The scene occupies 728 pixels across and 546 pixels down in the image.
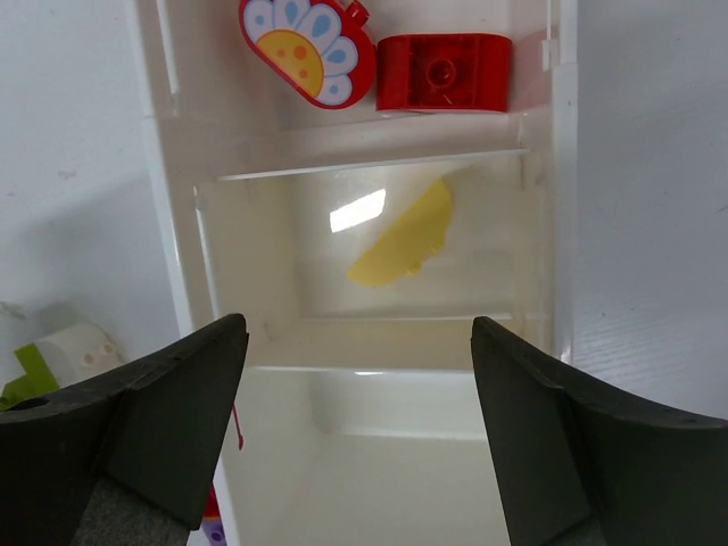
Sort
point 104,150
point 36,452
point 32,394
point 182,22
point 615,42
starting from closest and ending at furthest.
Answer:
1. point 36,452
2. point 182,22
3. point 615,42
4. point 104,150
5. point 32,394

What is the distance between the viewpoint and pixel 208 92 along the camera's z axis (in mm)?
187

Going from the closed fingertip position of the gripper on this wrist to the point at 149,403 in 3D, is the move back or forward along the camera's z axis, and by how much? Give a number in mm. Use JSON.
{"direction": "back", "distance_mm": 61}

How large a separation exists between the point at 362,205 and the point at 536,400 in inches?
6.65

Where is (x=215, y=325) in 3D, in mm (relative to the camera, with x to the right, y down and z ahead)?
(-47, 16, 131)

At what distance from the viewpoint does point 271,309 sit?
23.1 centimetres

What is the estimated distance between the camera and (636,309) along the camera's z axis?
0.748 ft

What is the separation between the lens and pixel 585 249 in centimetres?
22.6

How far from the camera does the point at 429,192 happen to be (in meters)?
0.233

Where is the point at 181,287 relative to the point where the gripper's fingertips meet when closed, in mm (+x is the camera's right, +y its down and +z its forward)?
(-68, -12, 22)

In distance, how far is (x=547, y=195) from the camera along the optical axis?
0.145 m

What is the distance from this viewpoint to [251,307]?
213 millimetres

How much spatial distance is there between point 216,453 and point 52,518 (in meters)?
0.061

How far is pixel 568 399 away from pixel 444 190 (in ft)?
0.539

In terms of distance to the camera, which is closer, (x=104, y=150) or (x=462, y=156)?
(x=462, y=156)

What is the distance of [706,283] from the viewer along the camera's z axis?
0.219 metres

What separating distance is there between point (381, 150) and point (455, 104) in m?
0.046

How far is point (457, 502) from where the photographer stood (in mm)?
222

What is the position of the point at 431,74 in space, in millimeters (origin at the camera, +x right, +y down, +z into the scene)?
(26, -89, 203)

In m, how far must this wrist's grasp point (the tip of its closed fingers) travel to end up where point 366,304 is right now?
0.106

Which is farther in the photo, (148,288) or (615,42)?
(148,288)

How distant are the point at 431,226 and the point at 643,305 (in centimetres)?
11.5

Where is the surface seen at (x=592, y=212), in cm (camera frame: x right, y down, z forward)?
(10.9, -2.9, 22.2)

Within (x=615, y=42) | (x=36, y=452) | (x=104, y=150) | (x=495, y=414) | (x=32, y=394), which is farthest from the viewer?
(x=32, y=394)

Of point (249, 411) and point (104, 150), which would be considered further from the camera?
point (104, 150)

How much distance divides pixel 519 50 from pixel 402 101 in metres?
0.058

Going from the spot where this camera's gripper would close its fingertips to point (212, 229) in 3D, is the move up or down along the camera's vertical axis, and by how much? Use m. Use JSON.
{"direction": "up", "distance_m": 0.036}
